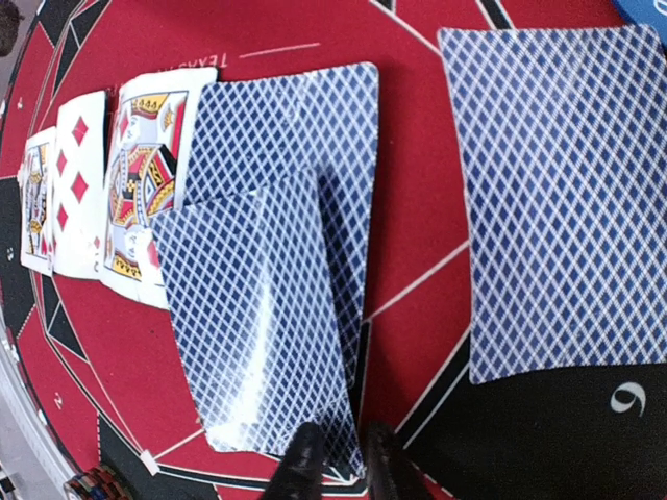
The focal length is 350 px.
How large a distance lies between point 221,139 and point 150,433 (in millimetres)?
135

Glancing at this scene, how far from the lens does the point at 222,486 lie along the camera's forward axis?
4.69 inches

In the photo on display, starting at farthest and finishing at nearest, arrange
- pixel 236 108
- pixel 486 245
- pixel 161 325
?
1. pixel 161 325
2. pixel 236 108
3. pixel 486 245

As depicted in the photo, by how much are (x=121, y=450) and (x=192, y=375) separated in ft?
0.356

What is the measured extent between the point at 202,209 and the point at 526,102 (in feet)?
0.296

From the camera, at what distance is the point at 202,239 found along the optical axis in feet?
0.321

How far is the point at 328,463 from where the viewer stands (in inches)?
3.82

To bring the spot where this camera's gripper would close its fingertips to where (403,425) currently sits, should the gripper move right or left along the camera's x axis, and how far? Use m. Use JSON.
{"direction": "right", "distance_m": 0.017}

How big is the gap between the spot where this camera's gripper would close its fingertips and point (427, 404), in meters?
0.026

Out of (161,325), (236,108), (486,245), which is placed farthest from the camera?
(161,325)

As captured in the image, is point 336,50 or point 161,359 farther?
point 161,359

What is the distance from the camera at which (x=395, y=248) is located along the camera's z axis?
0.088 meters

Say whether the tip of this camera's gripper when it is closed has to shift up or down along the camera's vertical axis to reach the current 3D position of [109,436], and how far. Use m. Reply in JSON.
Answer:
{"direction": "down", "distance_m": 0.052}

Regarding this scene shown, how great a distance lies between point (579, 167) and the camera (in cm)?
6.8

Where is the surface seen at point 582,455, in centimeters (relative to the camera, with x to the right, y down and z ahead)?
(6.9, 5.9, 7.2)

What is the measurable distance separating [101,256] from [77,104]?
0.239ft

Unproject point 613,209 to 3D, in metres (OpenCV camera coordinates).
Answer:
(0.064, -0.009, 0.065)

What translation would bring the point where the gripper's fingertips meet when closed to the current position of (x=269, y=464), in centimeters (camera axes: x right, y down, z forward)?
(-2.6, 2.3, 1.7)

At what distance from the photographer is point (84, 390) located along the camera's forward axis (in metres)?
0.154

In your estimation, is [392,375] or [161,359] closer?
[392,375]

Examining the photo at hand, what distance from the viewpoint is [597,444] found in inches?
2.75

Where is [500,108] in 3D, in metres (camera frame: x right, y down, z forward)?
(0.037, -0.031, 0.070)

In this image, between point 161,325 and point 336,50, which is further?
point 161,325

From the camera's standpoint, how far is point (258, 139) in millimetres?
94

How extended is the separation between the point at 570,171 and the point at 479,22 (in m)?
0.045

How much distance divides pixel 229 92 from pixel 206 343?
0.252 ft

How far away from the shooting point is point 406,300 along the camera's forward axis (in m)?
0.088
